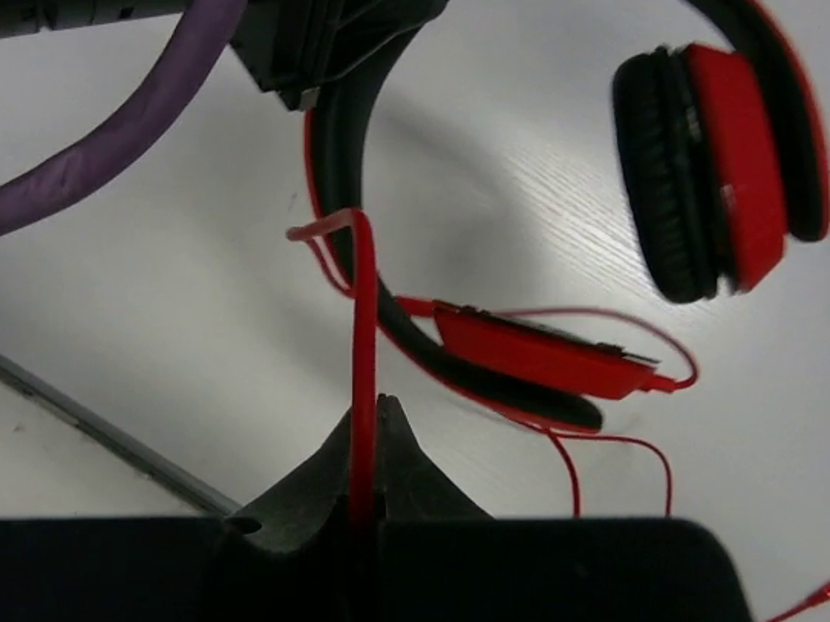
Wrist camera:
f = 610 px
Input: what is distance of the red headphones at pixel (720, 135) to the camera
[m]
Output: 0.176 m
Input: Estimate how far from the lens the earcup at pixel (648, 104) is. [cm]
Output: 18.5 cm
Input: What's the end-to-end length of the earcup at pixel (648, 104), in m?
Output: 0.081 m
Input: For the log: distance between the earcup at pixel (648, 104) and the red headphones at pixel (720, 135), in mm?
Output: 23 mm
